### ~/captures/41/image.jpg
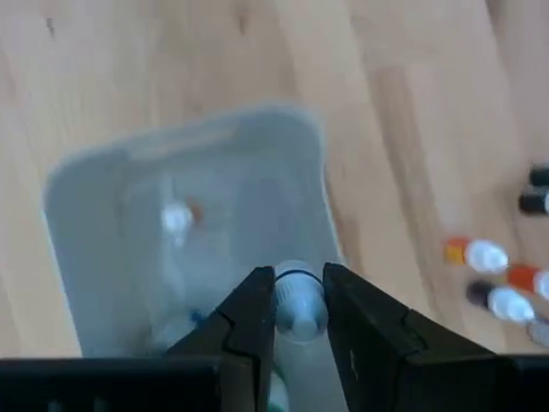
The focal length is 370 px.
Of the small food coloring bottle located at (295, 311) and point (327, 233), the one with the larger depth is point (327, 233).
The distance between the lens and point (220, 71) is 255 mm.
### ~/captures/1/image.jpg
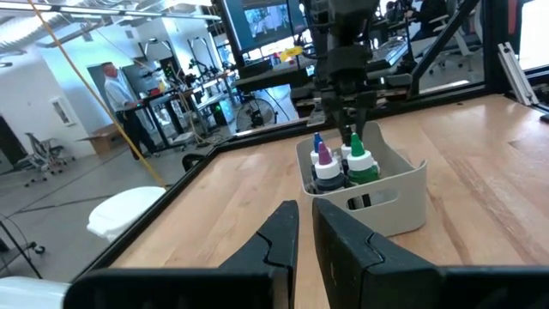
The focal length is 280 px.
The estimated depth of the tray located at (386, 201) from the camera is 296 mm.
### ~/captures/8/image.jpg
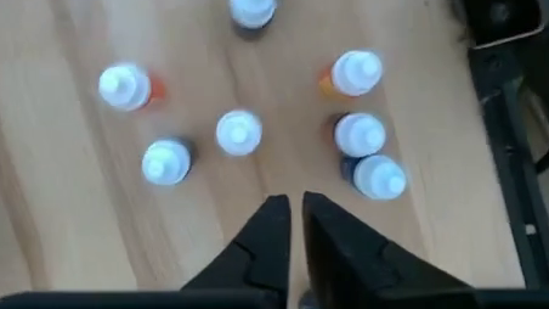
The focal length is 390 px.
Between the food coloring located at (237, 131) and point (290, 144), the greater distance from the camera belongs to point (290, 144).
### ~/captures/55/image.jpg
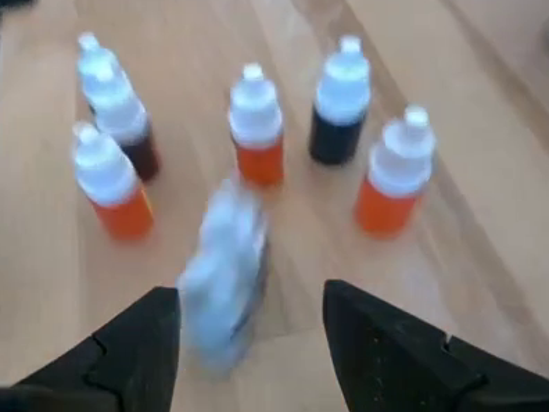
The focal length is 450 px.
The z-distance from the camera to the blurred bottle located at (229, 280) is 125 mm.
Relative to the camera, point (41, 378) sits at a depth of 56 mm.
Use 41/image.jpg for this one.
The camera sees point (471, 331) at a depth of 262 mm.
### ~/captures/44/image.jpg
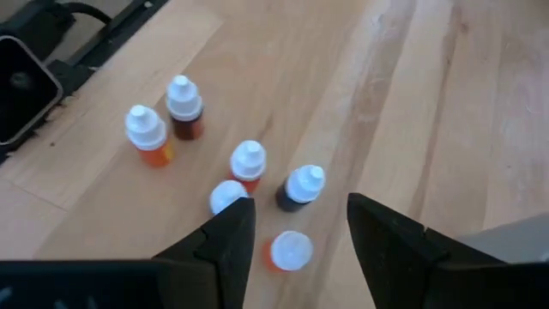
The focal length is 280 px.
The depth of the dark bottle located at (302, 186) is 133 mm.
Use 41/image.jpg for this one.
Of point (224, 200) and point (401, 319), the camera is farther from point (224, 200).
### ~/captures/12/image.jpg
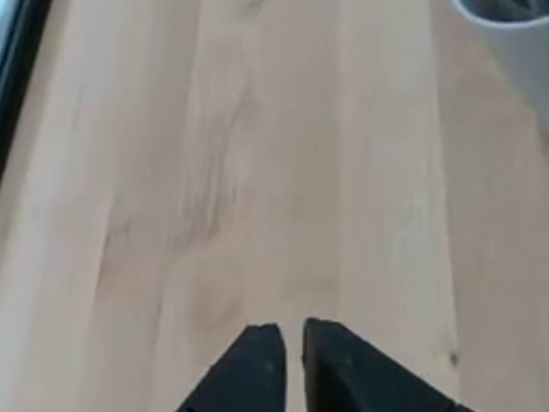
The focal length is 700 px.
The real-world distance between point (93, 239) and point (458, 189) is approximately 209 mm.
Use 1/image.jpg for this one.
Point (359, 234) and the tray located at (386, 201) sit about 244 mm from each other.
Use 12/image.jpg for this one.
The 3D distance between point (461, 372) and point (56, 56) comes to 392 mm.
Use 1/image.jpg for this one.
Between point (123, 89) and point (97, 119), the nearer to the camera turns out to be point (123, 89).
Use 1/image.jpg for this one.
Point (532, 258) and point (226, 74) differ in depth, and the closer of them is point (532, 258).
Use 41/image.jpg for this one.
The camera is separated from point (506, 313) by 226 mm.
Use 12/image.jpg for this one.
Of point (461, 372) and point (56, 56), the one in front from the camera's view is point (461, 372).
